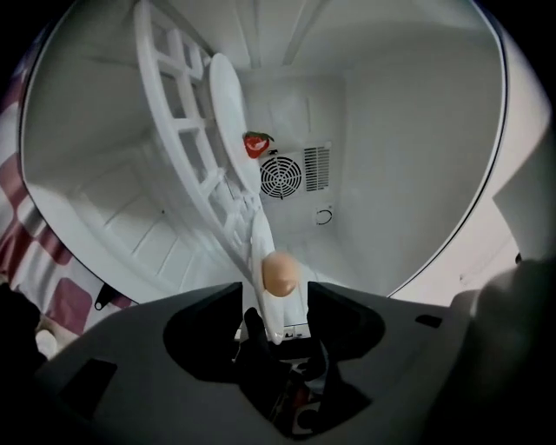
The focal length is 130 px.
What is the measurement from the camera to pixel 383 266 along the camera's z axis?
168 mm

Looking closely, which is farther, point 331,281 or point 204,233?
point 204,233

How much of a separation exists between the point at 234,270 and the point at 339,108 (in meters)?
0.395

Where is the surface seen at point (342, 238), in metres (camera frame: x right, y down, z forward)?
(0.157, 0.041, 0.295)

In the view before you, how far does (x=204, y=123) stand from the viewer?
0.206 feet

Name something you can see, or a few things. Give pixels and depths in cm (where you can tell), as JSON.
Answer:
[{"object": "round fan vent", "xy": [282, 176], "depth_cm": 22.5}, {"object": "tan egg", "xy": [280, 274]}, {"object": "white plate", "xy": [228, 104]}]

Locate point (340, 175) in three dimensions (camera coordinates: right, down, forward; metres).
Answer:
(0.124, -0.092, 0.238)

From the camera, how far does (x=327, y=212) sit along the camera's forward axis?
299mm

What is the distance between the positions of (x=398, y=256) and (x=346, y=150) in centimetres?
19.0

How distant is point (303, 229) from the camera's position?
327mm

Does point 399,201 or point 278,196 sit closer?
point 399,201

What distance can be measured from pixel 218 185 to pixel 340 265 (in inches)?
10.93

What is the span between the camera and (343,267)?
0.256m

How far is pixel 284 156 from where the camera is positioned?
0.205m

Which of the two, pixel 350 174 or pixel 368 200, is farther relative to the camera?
pixel 350 174

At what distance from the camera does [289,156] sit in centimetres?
20.8

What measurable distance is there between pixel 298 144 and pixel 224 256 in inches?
12.58

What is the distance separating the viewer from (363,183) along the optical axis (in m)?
0.184
